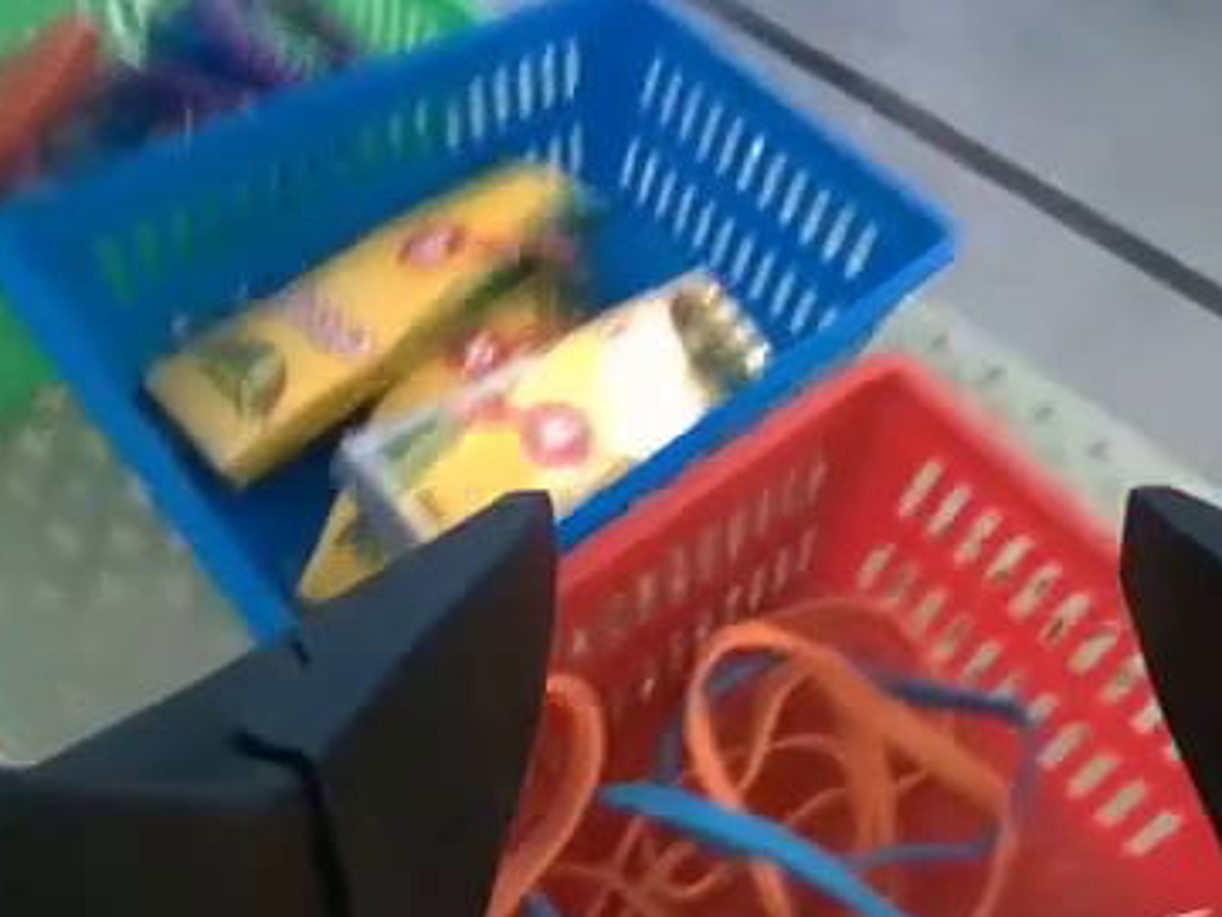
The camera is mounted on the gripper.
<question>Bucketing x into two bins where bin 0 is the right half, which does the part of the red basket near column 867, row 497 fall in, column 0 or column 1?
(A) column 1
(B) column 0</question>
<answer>(B)</answer>
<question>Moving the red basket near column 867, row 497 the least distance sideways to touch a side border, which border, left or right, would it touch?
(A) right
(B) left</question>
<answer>(A)</answer>
